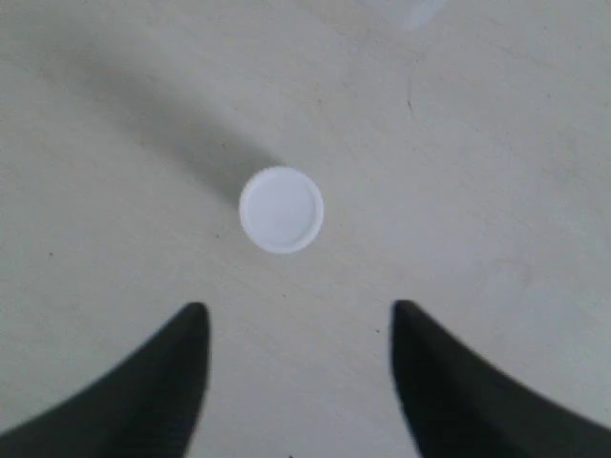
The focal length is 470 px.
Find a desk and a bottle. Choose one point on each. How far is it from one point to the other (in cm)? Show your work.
Desk: at (477, 142), depth ≈ 26.6 cm
Bottle: at (281, 209), depth ≈ 19.8 cm
Gap in the image plane ≈ 11.4 cm
Depth gap = 26.6 − 19.8 = 6.8 cm
Straight-line distance = √(gap in the image plane² + depth gap²) = √(11.4² + 6.8²) = 13.3 cm
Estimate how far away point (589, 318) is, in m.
0.270
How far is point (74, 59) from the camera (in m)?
0.261
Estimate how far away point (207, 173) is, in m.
0.265
